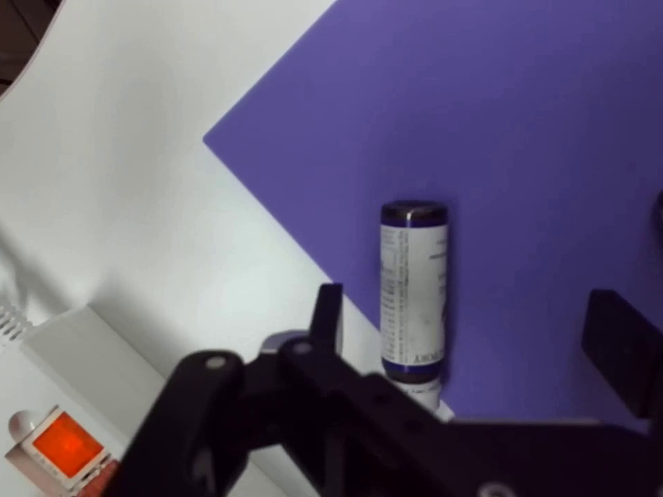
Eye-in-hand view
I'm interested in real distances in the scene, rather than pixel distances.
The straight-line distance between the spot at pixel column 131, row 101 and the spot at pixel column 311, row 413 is 6 inches.
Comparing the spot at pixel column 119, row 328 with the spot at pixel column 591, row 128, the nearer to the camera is the spot at pixel column 591, row 128.
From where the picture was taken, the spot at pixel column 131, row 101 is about 8 inches away.
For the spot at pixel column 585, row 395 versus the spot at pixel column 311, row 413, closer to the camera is the spot at pixel column 311, row 413.
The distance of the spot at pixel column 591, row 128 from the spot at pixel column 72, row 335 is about 8 inches.
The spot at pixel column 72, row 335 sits 8 inches from the camera.
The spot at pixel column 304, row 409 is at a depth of 4 inches.
